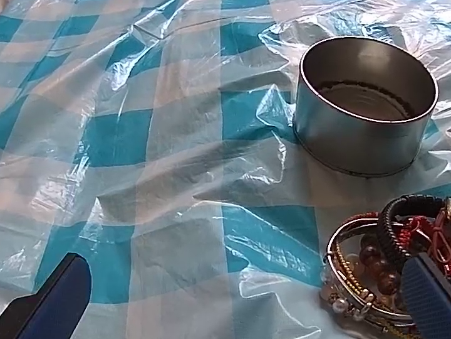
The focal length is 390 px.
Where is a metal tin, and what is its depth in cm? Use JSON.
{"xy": [366, 98], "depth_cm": 29.0}
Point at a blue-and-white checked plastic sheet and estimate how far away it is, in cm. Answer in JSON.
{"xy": [116, 121], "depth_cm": 29.3}
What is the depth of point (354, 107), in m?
0.285
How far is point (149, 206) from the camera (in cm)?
23.3
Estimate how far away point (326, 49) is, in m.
0.277
